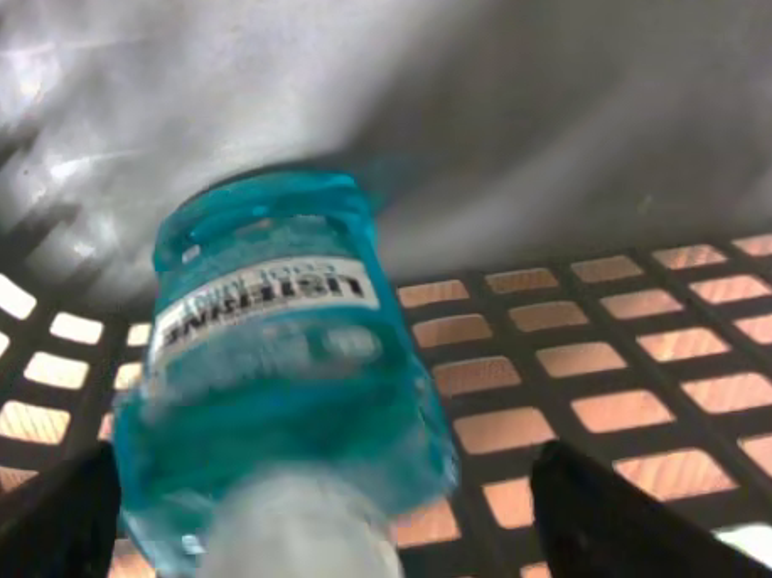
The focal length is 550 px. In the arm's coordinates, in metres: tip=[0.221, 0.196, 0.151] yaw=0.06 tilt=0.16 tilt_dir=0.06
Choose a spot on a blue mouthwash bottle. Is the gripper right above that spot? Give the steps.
Blue mouthwash bottle: at (275, 336)
Where the gripper would land: (315, 472)
Error right in the image ≈ -0.004 m
Error up in the image ≈ 0.012 m
Image right, in the arm's axes = (cos(yaw), sin(yaw)) = (cos(0.06), sin(0.06)) = (0.998, 0.060)
Image up, in the arm's axes = (-sin(yaw), cos(yaw)) = (-0.060, 0.998)
Move = error right × image right + error up × image up = -0.004 × (0.998, 0.060) + 0.012 × (-0.060, 0.998) = (-0.005, 0.012) m
Target = tip + move = (0.221, 0.196) + (-0.005, 0.012) = (0.216, 0.208) m
Distance to move = √((-0.005)² + 0.012²) = 0.013 m
Lined up (within 0.02 m)? 0.013 < 0.02, so yes
